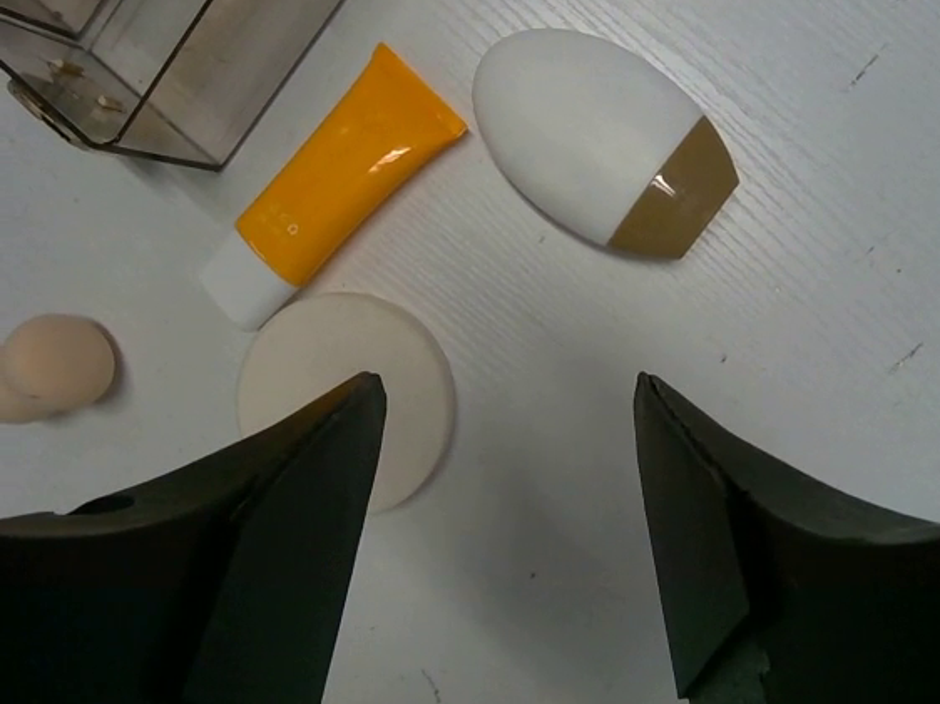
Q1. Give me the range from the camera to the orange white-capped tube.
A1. 24.0 centimetres

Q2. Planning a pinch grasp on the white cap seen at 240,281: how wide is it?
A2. 3.1 centimetres

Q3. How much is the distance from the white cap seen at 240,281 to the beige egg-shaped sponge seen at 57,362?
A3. 7.8 centimetres

